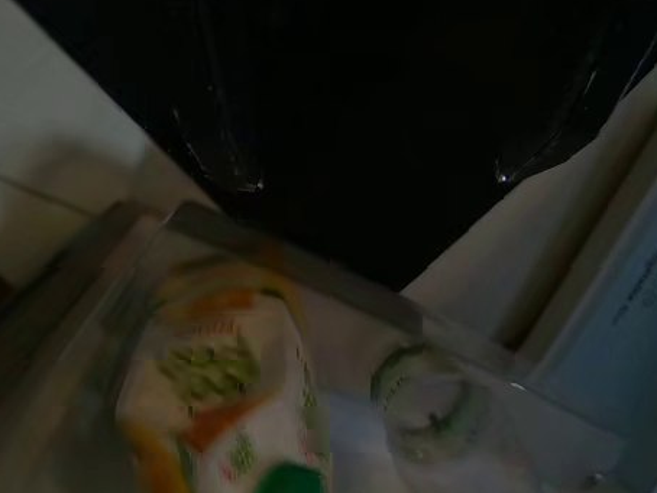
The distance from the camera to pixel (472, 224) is 75.2 centimetres.
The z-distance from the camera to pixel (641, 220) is 70.6 centimetres.
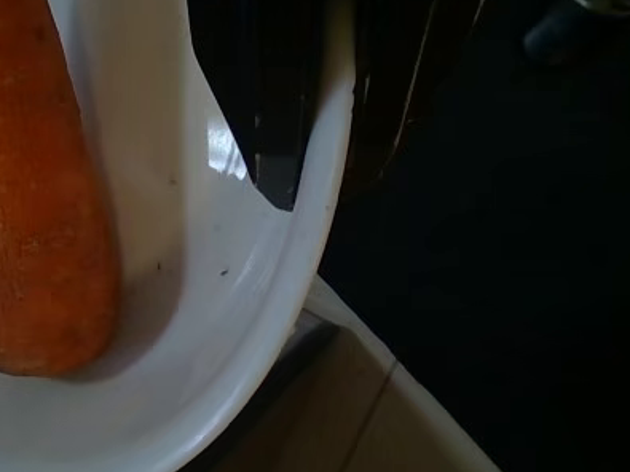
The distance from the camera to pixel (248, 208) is 11.7 centimetres.
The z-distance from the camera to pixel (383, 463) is 77.1 centimetres.
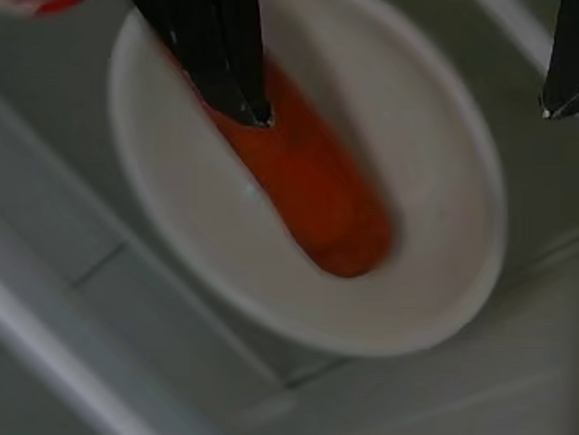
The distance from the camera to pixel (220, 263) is 25.5 centimetres.
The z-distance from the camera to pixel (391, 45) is 20.6 centimetres.
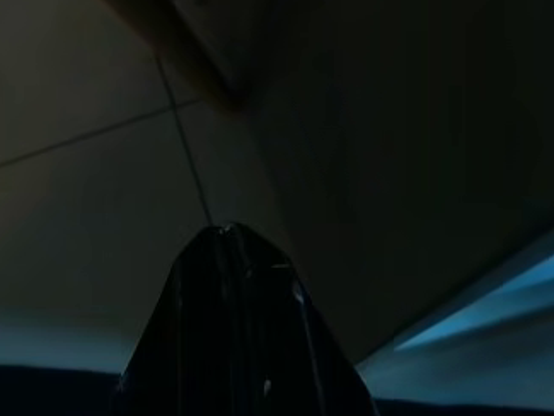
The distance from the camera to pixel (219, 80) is 69.6 centimetres.
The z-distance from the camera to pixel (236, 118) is 75.7 centimetres.
